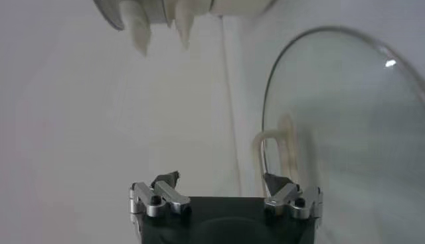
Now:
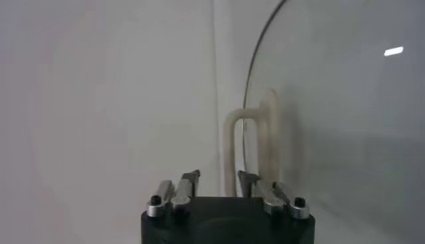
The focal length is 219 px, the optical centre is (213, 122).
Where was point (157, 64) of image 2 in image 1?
[179, 87]
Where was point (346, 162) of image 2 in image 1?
[338, 164]
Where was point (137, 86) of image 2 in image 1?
[163, 108]
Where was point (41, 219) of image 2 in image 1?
[90, 228]
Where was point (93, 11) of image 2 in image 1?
[122, 48]
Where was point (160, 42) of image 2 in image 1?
[180, 68]
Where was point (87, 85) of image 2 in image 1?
[121, 110]
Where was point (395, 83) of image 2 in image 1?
[359, 112]
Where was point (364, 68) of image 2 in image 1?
[341, 101]
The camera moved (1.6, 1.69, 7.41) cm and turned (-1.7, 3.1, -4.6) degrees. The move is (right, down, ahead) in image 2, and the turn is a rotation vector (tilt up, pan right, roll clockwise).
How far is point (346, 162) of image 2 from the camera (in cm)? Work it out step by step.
Match in image 1: (338, 164)
Lens distortion: small
With the camera's turn undone = (338, 164) rotated by (1.7, -3.1, 4.6) degrees = (319, 165)
Parallax in x = 319 - 346 = -27 px
Pixels from centre = 319 - 213 = 106 px
Depth = (focal length * move right - pixels from centre * move ahead) / parallax = (219 * 1.6 - 106 * 7.41) / (-27) = (350.4 - 785.46) / (-27) = -435.06 / (-27) = 16.1 cm
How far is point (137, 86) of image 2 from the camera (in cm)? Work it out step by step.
Match in image 1: (163, 108)
Lens distortion: small
With the camera's turn undone = (163, 108) rotated by (1.7, -3.1, 4.6) degrees = (152, 97)
Parallax in x = 152 - 137 = 15 px
Pixels from centre = 152 - 213 = -61 px
Depth = (focal length * move right - pixels from centre * move ahead) / parallax = (219 * 1.6 - (-61) * 7.41) / 15 = (350.4 - (-452.01)) / 15 = 802.41 / 15 = 53.5 cm
